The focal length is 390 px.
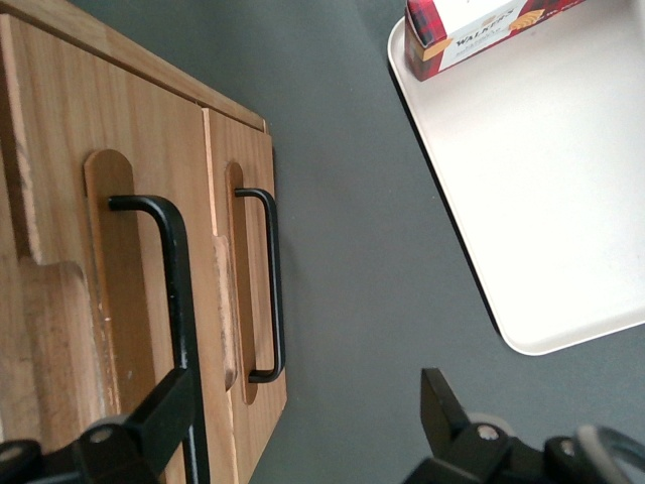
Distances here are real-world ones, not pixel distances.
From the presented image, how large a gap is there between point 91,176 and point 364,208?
0.304 m

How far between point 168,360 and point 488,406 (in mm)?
376

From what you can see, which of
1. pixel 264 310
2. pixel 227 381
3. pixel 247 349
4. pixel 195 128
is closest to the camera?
pixel 195 128

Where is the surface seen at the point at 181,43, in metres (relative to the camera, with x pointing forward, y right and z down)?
(0.439, -0.166, -0.226)

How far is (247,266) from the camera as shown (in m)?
0.340

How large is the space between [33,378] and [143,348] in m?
0.055

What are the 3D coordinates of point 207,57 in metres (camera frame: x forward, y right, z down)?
(0.437, -0.136, -0.209)

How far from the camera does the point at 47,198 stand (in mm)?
147

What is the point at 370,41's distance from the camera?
0.407 meters

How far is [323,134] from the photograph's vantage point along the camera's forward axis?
0.429 m

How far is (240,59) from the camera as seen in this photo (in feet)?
1.416

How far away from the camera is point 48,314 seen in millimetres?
152

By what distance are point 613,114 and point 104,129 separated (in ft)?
1.442

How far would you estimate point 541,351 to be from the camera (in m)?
0.418

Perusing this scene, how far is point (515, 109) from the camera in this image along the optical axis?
392mm

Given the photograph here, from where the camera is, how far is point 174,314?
6.94 inches

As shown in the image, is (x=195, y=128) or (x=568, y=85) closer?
(x=195, y=128)

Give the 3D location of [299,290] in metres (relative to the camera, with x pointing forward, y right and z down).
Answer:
(0.460, -0.032, 0.057)

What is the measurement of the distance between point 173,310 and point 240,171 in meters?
0.181

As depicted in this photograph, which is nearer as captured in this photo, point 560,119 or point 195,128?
point 195,128

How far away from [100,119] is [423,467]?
0.615ft

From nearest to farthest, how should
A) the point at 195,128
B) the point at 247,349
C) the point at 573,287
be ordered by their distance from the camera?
the point at 195,128
the point at 247,349
the point at 573,287

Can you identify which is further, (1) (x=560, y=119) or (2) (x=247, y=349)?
(1) (x=560, y=119)
